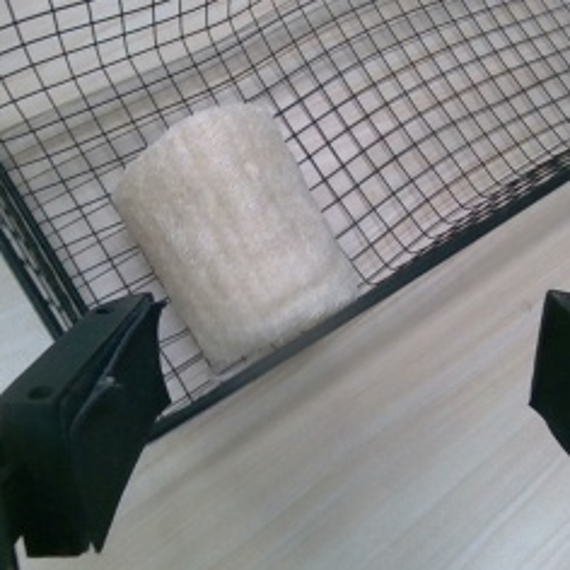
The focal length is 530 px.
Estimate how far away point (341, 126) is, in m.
0.258
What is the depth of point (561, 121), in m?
0.285
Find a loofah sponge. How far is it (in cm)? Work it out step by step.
Location: (220, 213)
Endpoints: (154, 273), (307, 190)
Apparent size = sqrt((307 - 154)^2 + (273 - 190)^2) = 174 px
Real size: about 6.0 cm
Distance from the camera = focal length * real size / apparent size = 530 * 6.0 / 174 = 18.3 cm
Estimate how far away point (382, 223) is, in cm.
24.9
